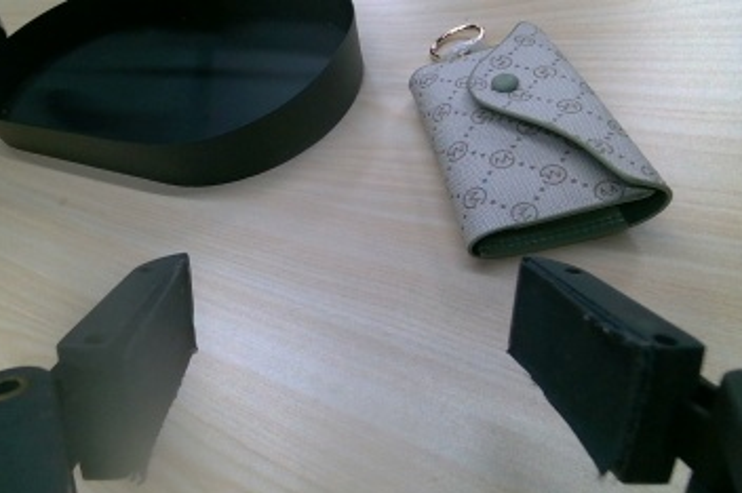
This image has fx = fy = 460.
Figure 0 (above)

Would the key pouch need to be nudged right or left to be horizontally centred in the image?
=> Left.
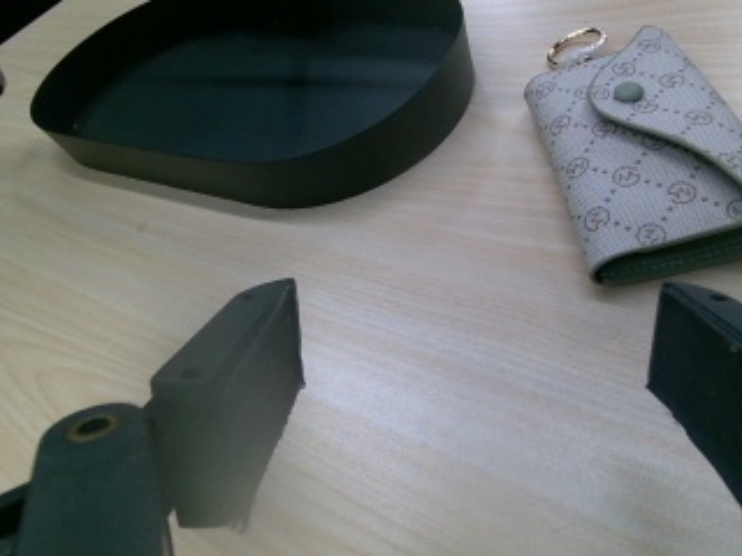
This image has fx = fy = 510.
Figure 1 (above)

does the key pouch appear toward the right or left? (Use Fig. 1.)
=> Right.
